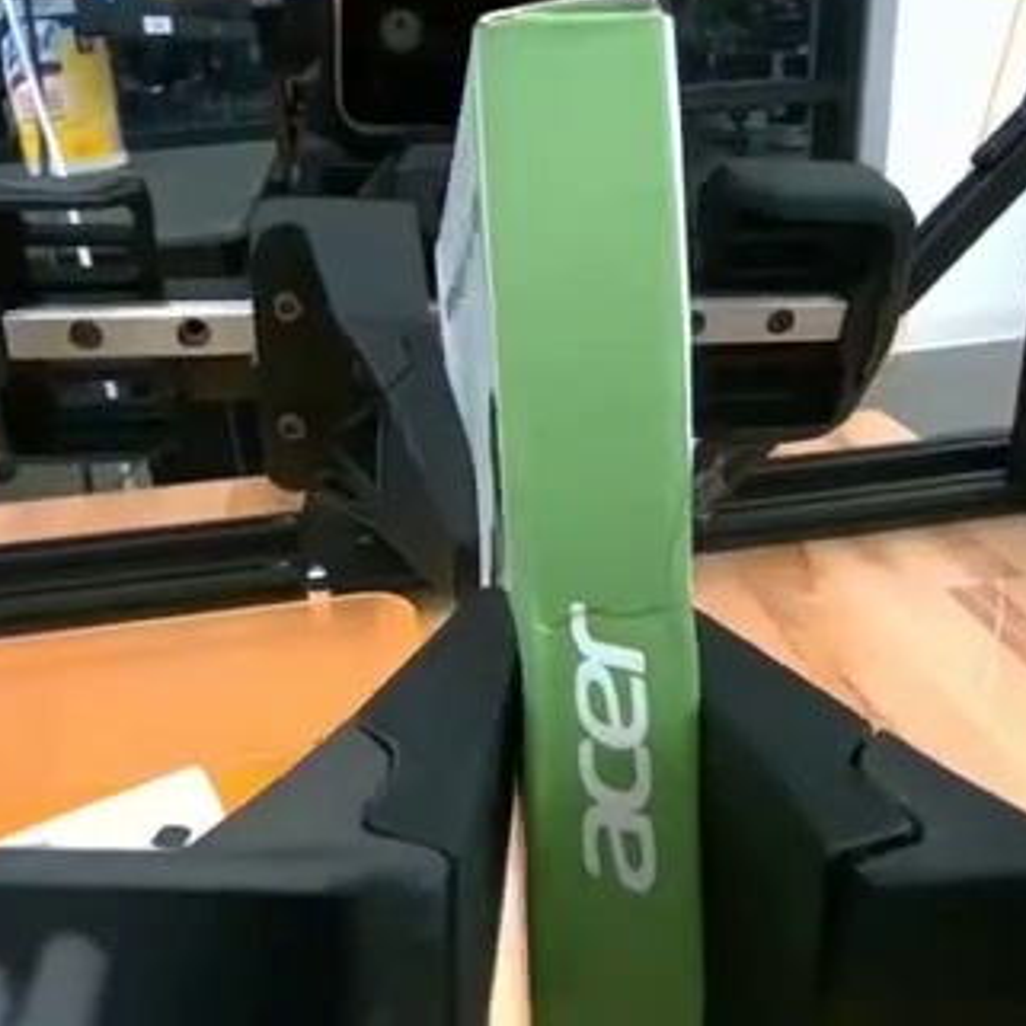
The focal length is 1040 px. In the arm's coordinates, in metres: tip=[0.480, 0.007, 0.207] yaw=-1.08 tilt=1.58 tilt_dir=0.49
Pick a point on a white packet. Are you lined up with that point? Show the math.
White packet: at (110, 813)
Going straight down, the gripper lands: below the picture
Gap right in the picture ≈ -0.158 m
Gap up in the picture ≈ 0.211 m
Picture right, in the arm's axes = (cos(yaw), sin(yaw)) = (cos(-1.08), sin(-1.08)) = (0.471, -0.882)
Picture up, in the arm's axes = (-sin(yaw), cos(yaw)) = (0.882, 0.471)
Move = gap right · picture right + gap up · picture up = -0.158 · (0.471, -0.882) + 0.211 · (0.882, 0.471) = (0.112, 0.239) m
Goal = tip + move = (0.480, 0.007) + (0.112, 0.239) = (0.592, 0.246) m
Distance to move = √(0.112² + 0.239²) = 0.264 m
Lined up (within 0.02 m)? 0.264 ≥ 0.02, so no
